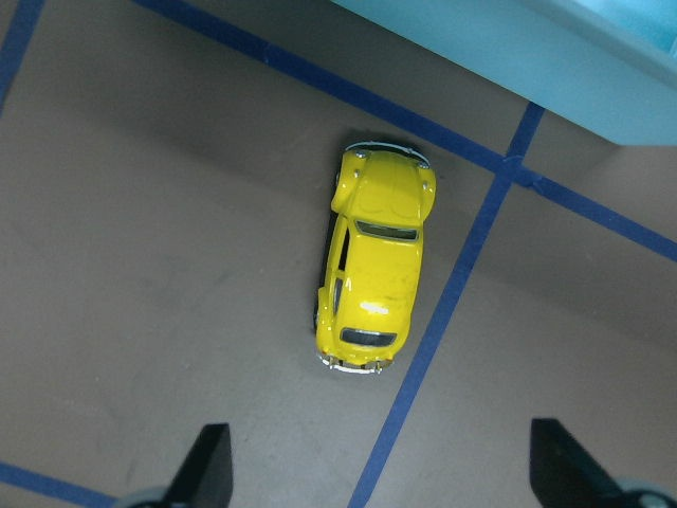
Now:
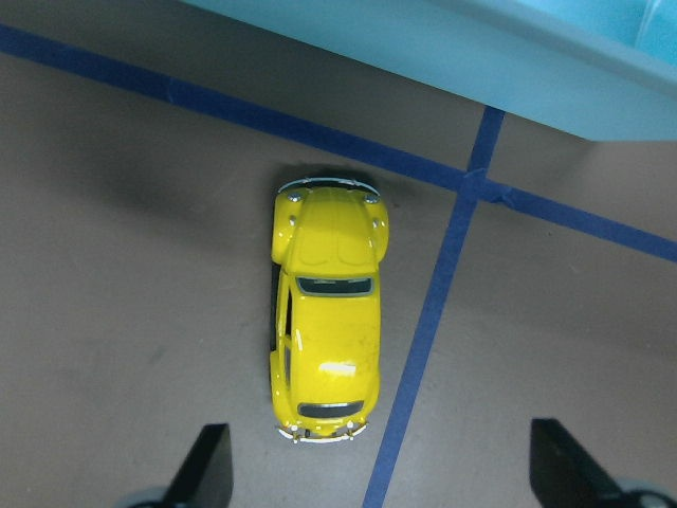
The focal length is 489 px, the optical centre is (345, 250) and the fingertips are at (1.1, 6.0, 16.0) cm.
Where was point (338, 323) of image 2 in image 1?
[386, 261]
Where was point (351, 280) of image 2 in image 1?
[400, 229]
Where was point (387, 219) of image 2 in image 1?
[434, 185]
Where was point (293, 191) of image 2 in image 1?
[359, 150]
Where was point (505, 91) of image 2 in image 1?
[550, 88]
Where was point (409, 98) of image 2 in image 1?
[464, 87]
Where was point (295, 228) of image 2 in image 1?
[358, 180]
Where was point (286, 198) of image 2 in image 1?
[352, 154]
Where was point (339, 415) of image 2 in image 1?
[374, 344]
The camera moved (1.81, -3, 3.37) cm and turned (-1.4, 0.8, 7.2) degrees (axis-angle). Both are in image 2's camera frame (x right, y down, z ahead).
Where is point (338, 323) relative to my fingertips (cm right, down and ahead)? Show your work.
Same point in image 1: (386, 261)
Lens distortion: small
With the camera's turn undone = (386, 261) rotated by (1.4, -0.8, -7.2) degrees = (379, 244)
Disparity in y = 244 - 323 = -79 px
Pixels from centre = 244 - 250 = -6 px
Depth = (focal length * move down - pixels from centre * move ahead) / disparity = (489 * (-3) - (-6) * 3.37) / (-79) = (-1467 - (-20.22)) / (-79) = -1446.78 / (-79) = 18.3 cm
Right of the camera = (x - centre x) * depth / focal length = (338 - 345) * 18.3 / 489 = -0.3 cm
Down from the camera = (y - centre y) * depth / focal length = (323 - 250) * 18.3 / 489 = 2.7 cm
Offset = (right, down, depth) - fingertips = (-0.3, 2.7, 18.3) - (1.1, 6.0, 16.0) = (-1.4, -3.3, 2.3) cm
Would the fingertips close on that exact spot? no
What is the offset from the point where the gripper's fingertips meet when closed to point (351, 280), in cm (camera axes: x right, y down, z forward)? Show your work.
Same point in image 1: (400, 229)
Lens distortion: small
With the camera's turn undone = (400, 229) rotated by (1.4, -0.8, -7.2) degrees = (389, 211)
Disparity in y = 211 - 280 = -69 px
Pixels from centre = 211 - 250 = -39 px
Depth = (focal length * move down - pixels from centre * move ahead) / disparity = (489 * (-3) - (-39) * 3.37) / (-69) = (-1467 - (-131.43)) / (-69) = -1335.57 / (-69) = 19.4 cm
Right of the camera = (x - centre x) * depth / focal length = (351 - 345) * 19.4 / 489 = 0.2 cm
Down from the camera = (y - centre y) * depth / focal length = (280 - 250) * 19.4 / 489 = 1.2 cm
Offset = (right, down, depth) - fingertips = (0.2, 1.2, 19.4) - (1.1, 6.0, 16.0) = (-0.9, -4.8, 3.4) cm
Would the fingertips close on that exact spot? no
